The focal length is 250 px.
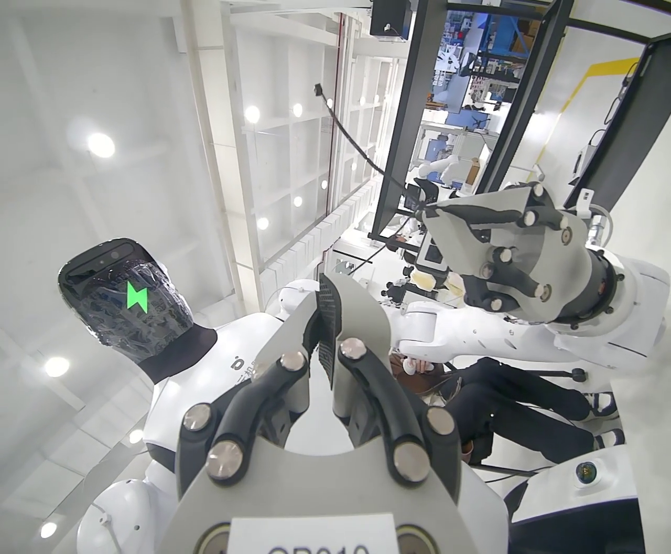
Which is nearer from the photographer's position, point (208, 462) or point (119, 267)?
point (208, 462)

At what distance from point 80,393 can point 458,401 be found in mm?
3844

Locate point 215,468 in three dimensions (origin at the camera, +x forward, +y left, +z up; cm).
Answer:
(5.6, 2.5, -4.3)

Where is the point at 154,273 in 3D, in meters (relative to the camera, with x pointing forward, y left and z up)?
(0.452, 0.310, 0.004)

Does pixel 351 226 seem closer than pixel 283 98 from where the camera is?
No

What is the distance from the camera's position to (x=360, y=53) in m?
3.764

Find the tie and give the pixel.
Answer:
(346, 133)

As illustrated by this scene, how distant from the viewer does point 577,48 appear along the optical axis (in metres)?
1.751

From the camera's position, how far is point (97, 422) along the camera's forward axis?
295.6 cm

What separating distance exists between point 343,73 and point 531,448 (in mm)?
4864

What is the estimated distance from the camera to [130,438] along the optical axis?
3208mm

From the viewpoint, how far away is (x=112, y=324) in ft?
1.338

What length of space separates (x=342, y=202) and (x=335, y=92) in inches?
81.28

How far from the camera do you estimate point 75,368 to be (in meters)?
2.629

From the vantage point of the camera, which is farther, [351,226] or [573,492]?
[351,226]

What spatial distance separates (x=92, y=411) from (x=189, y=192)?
9.309ft

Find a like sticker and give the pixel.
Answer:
(315, 535)

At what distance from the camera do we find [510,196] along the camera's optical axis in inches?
5.64

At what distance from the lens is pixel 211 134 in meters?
2.771
